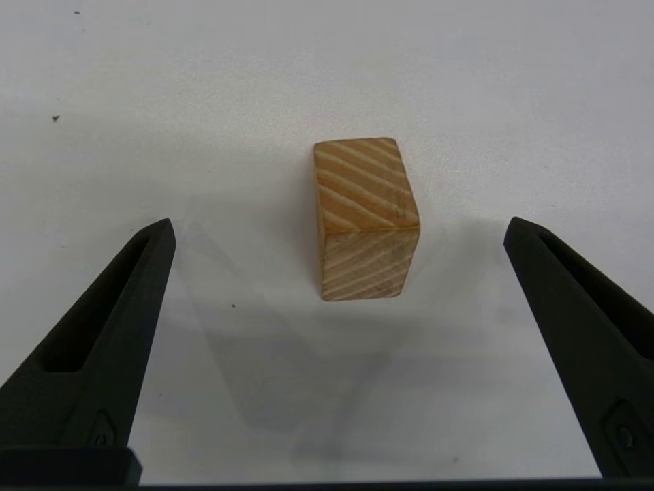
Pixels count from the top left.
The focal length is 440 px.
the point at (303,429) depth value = 0.140 m
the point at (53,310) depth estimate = 0.128 m
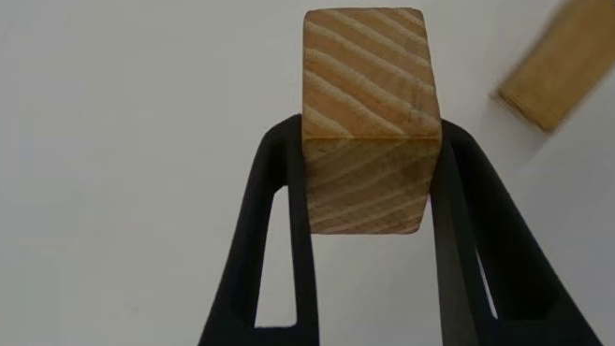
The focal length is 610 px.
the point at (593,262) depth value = 0.298 m
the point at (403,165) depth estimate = 0.117 m
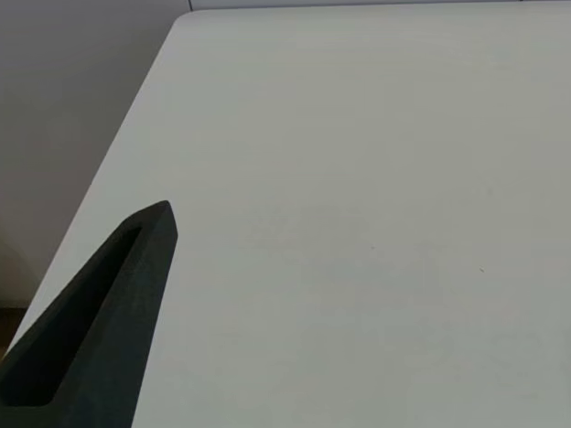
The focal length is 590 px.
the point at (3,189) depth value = 1.049 m
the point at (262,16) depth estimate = 0.717 m
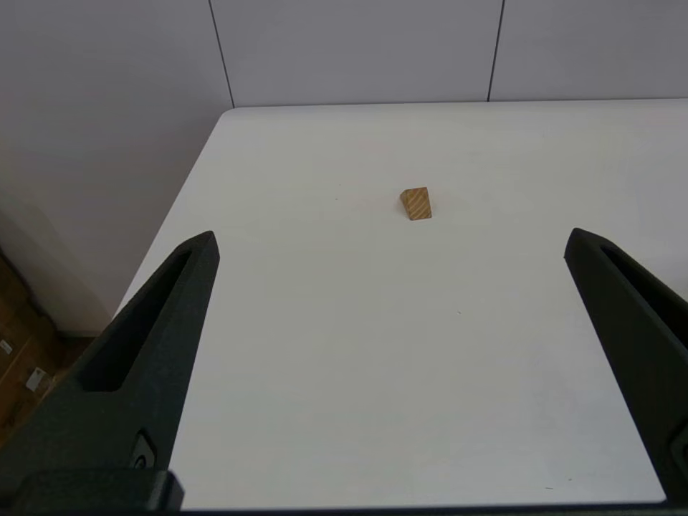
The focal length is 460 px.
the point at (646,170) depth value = 0.556 m
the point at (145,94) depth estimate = 0.754 m
